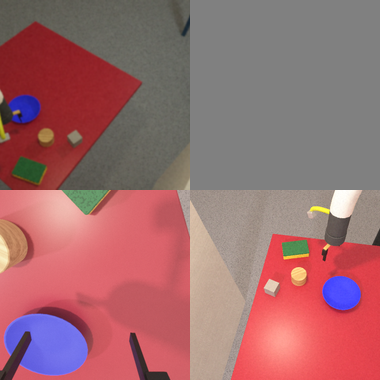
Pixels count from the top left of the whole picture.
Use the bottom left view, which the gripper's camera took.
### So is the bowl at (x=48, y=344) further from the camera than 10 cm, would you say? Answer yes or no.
yes

